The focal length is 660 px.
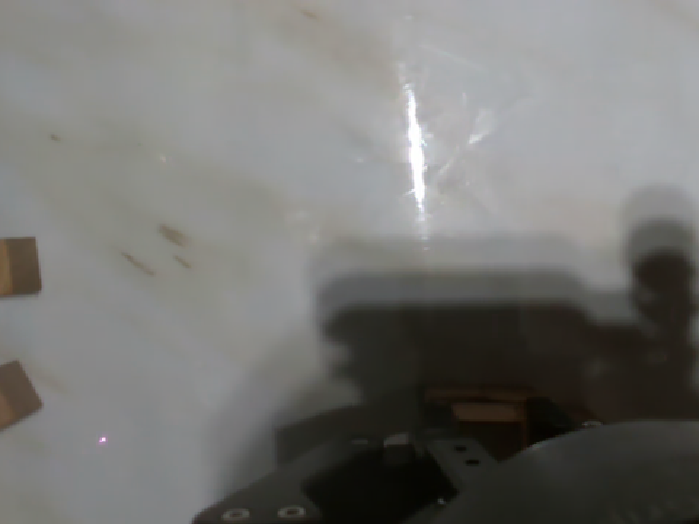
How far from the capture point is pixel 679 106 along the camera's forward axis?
0.233 m

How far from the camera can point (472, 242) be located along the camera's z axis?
24.0cm

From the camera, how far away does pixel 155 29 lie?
242 mm

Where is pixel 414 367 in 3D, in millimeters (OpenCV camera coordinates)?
(24, 39, 243)

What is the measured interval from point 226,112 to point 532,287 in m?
0.129

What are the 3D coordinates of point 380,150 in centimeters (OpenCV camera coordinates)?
(1.1, -4.1, 24.0)

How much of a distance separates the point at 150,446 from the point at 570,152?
190mm

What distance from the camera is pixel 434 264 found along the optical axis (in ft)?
0.790

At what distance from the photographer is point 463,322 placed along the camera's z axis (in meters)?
0.242

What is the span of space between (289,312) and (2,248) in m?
0.100

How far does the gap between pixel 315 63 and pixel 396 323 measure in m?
0.099

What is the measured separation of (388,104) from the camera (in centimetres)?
23.9

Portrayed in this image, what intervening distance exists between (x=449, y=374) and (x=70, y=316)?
0.468 ft

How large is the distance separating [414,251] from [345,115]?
55 millimetres

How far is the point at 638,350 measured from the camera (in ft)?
0.782

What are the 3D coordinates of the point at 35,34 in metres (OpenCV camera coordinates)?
(-0.114, -0.083, 0.245)

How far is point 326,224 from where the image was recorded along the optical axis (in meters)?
0.242

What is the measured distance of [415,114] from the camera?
238 mm
